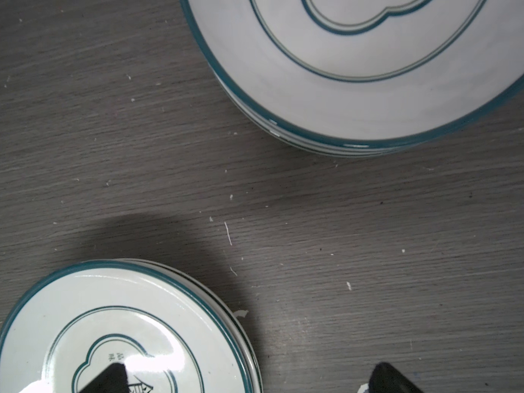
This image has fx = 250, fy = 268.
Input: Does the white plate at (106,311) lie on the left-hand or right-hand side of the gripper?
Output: left
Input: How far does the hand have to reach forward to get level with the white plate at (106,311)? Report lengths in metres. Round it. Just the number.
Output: 0.06
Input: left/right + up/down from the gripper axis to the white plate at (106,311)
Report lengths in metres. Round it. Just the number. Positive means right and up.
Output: (-0.09, -0.03)
